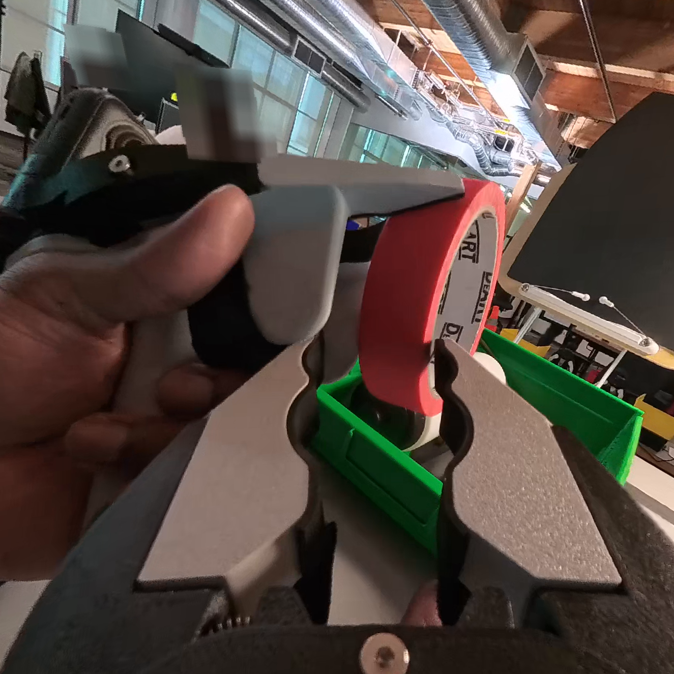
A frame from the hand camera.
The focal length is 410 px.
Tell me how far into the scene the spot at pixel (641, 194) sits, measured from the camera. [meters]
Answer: 0.589 m
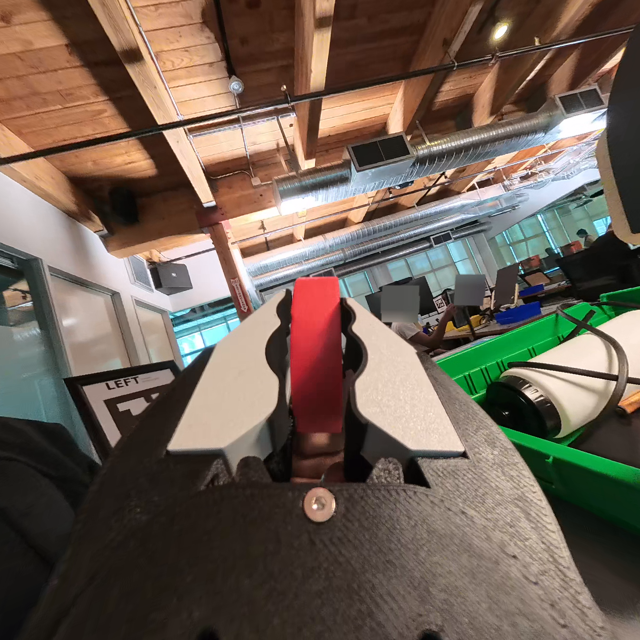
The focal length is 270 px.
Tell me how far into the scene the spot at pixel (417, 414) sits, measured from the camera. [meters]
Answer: 0.073 m
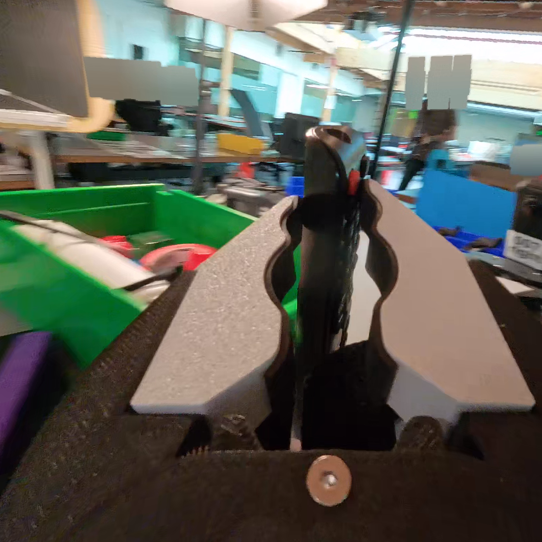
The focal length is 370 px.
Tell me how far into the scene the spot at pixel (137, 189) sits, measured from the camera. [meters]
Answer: 0.515 m
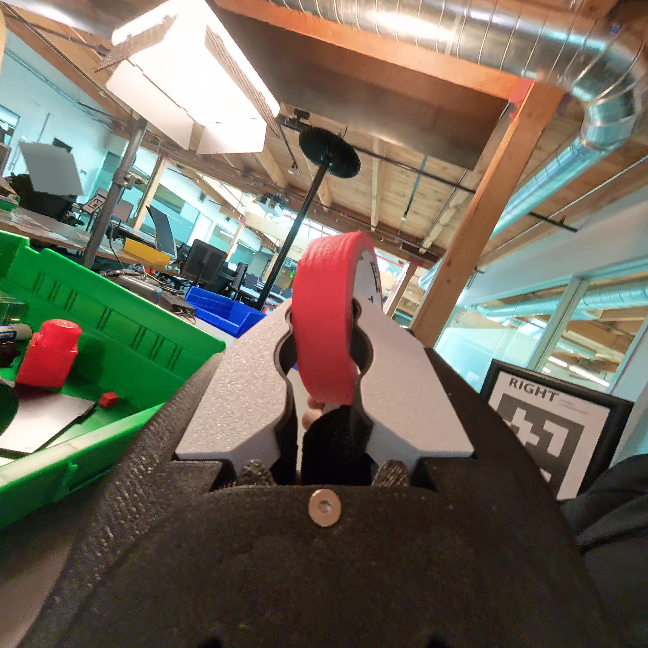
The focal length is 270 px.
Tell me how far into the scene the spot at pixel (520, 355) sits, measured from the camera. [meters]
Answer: 3.369 m
